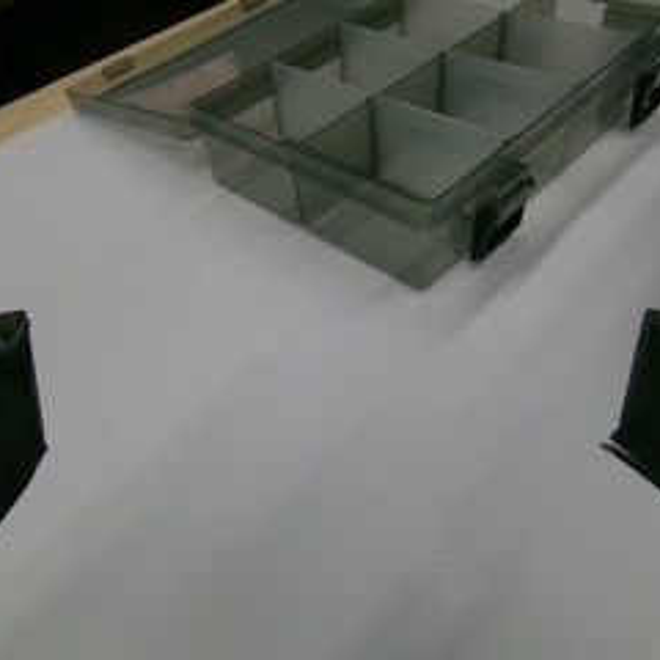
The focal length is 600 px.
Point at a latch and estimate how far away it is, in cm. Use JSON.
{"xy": [510, 188], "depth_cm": 20.9}
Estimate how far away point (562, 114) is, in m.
0.23
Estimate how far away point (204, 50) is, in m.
0.39
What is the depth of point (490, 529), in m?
0.16
